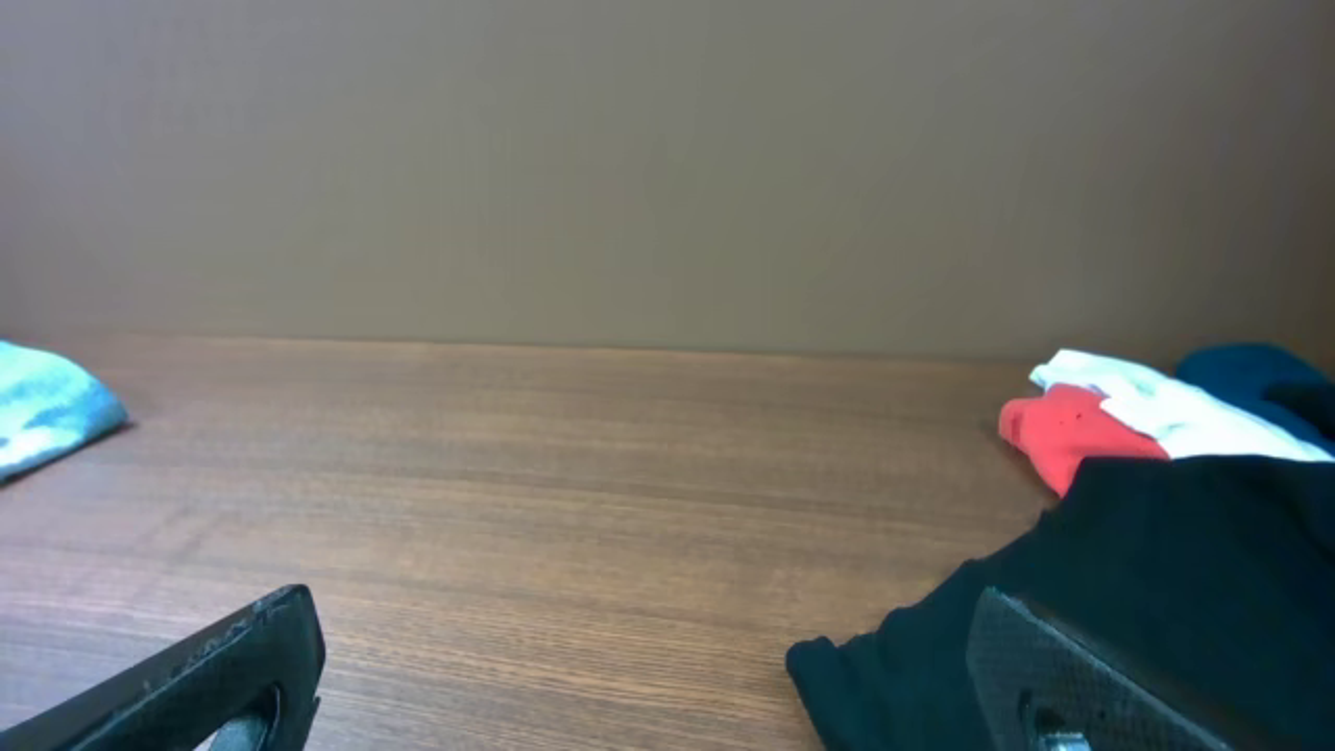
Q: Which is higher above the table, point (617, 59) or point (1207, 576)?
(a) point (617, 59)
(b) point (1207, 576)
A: (a)
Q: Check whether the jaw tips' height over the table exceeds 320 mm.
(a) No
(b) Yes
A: (a)
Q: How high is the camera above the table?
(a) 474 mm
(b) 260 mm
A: (b)
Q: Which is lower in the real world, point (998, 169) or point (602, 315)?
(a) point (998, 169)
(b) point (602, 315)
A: (b)
